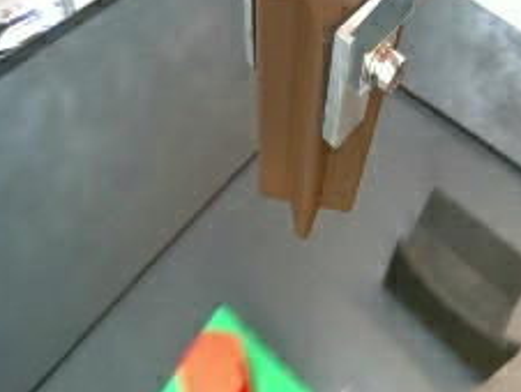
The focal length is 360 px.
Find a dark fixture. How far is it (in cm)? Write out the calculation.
Location: (464, 275)
Edge pixels: (400, 240), (508, 323)
Size in the image = √((508 - 400)² + (323 - 240)²) = 136 px
True size ≈ 14.2 cm
Depth = focal length × true size / size in the image = 360 × 14.2 / 136 = 37.6 cm
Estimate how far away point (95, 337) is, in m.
0.387
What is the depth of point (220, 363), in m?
0.274
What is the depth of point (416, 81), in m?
0.541
